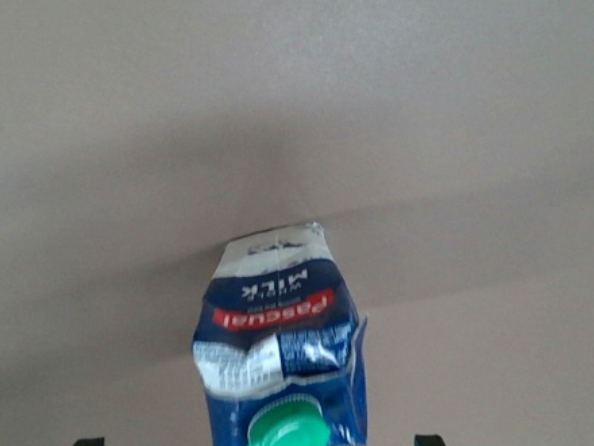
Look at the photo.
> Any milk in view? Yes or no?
yes
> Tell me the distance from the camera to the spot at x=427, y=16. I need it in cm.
approx. 35.4 cm
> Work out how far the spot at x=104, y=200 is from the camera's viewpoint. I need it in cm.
approx. 38.1 cm
